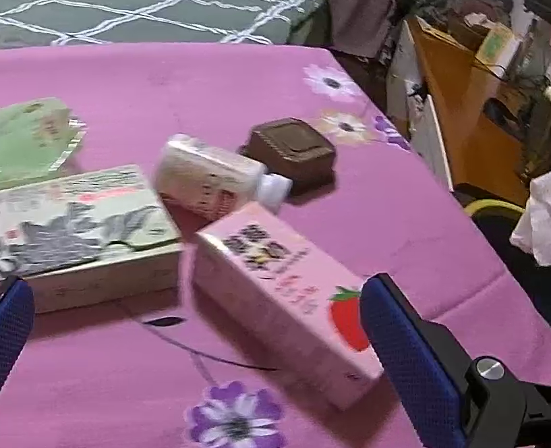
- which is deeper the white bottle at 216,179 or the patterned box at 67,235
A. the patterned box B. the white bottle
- B.
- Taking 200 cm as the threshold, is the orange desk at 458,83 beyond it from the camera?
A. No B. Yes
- A.
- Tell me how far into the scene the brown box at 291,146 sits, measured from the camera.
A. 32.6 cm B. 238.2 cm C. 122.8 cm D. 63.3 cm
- A.
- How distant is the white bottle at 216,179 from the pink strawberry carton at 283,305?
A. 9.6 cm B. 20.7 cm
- A.
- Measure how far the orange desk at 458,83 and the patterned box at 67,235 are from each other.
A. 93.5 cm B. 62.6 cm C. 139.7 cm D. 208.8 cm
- C.
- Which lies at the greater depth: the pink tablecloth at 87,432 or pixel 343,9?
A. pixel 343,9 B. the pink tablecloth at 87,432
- A.
